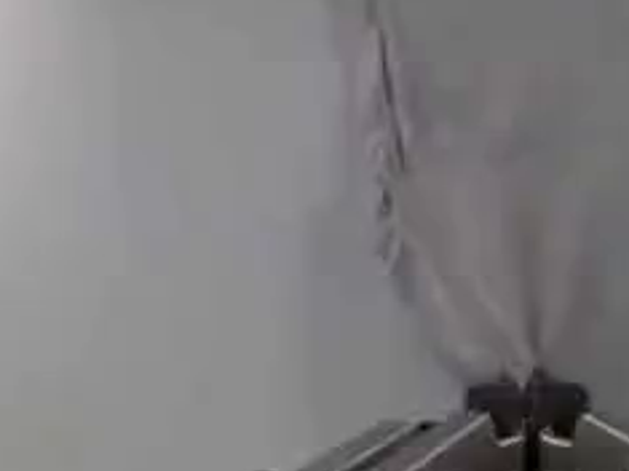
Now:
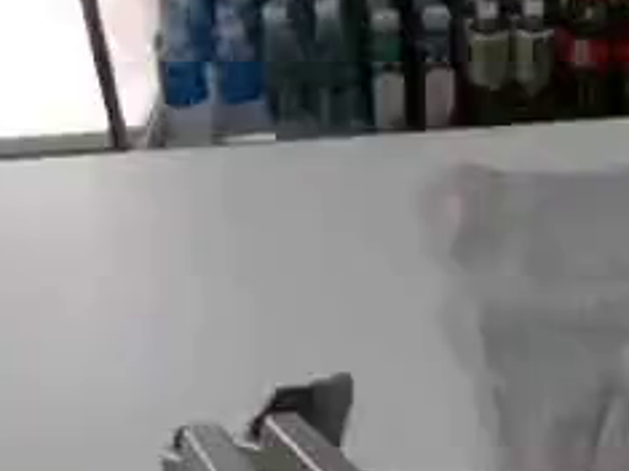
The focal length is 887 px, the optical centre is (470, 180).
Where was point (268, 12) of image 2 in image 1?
out of view
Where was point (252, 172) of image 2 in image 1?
out of view
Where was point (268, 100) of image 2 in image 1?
out of view
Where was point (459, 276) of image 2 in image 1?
out of view
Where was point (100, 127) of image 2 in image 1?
out of view
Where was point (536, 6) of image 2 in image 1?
out of view
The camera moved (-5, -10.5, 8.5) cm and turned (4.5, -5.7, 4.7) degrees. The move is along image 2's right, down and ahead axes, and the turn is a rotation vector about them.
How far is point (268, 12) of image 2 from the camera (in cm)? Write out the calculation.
In image 1: out of view, so can't triangulate
Estimated depth ≈ 120.4 cm
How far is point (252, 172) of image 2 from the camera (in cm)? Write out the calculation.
In image 1: out of view, so can't triangulate
Estimated depth ≈ 46.4 cm
